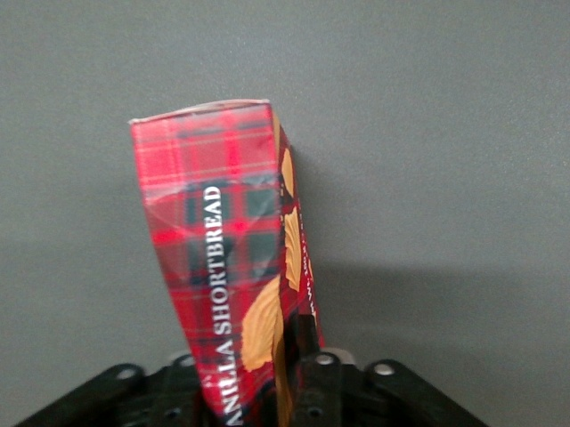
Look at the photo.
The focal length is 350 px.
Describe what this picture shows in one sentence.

A red tartan box of vanilla shortbread is between the black fingers of a gripper, against a plain grey background.

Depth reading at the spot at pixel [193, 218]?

Approximately 0.089 m.

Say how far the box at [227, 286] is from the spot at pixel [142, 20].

Approximately 0.178 m.

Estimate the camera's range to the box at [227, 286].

It's roughly 0.090 m from the lens.

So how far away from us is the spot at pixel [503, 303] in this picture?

0.194 m from the camera.

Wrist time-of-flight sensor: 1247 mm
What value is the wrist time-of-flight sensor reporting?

1247 mm

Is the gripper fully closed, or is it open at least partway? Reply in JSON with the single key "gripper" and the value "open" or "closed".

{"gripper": "open"}

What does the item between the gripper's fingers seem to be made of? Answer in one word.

Cardboard

